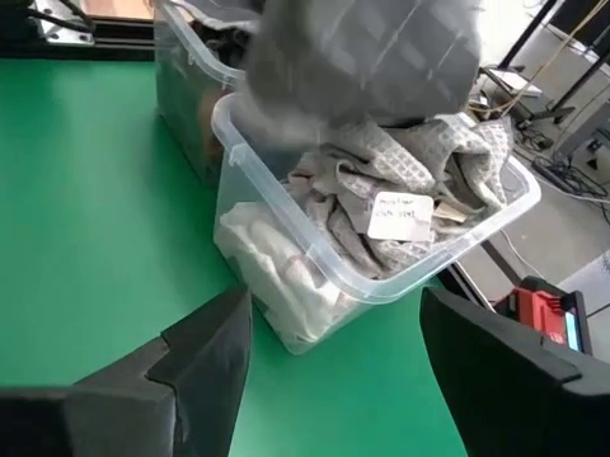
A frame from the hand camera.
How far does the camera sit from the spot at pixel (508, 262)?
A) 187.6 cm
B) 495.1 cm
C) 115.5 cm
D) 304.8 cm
A) 187.6 cm
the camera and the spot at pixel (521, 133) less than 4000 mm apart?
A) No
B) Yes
B) Yes
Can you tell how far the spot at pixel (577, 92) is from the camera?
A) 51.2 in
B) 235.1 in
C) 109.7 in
C) 109.7 in
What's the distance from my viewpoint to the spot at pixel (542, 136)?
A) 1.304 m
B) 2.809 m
B) 2.809 m
